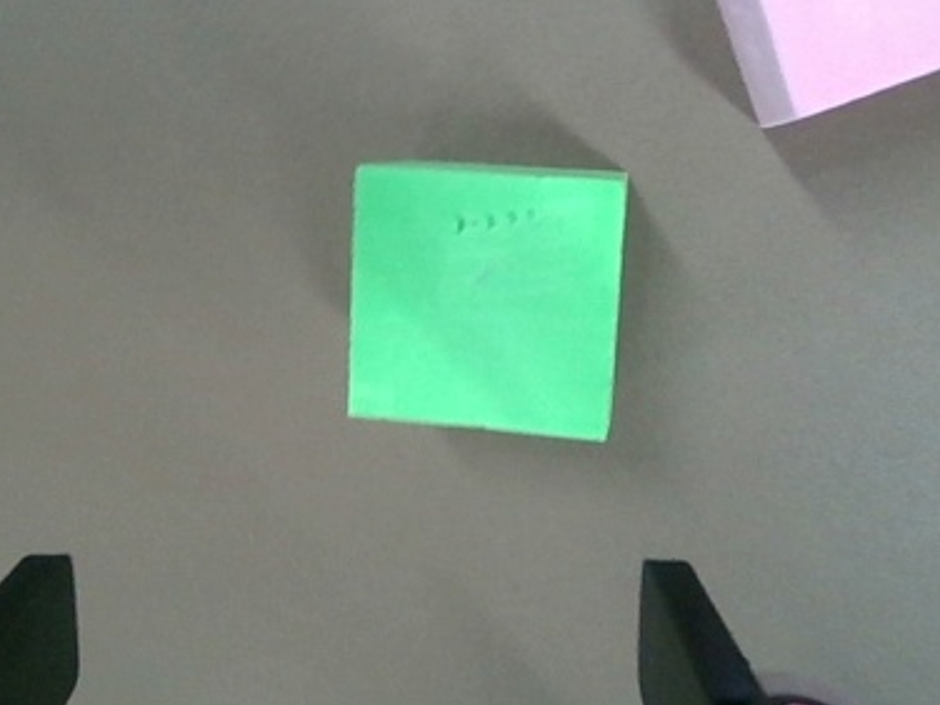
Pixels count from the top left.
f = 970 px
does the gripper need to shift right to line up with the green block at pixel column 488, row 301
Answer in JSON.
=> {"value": true}
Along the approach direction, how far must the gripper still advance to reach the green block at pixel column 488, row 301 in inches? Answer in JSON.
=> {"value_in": 2.4}
